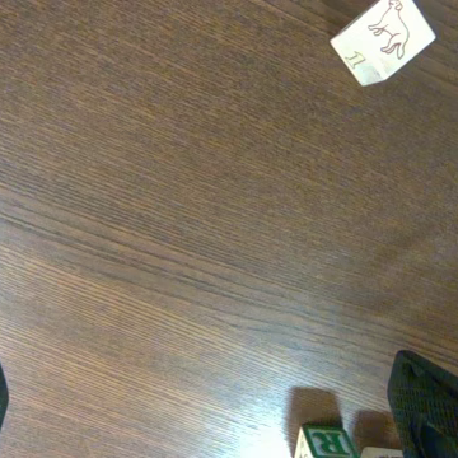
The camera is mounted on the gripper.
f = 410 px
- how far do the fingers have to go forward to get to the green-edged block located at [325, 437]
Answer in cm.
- ~10.7 centimetres.
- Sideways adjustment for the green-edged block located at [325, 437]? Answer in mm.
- 80 millimetres to the right.
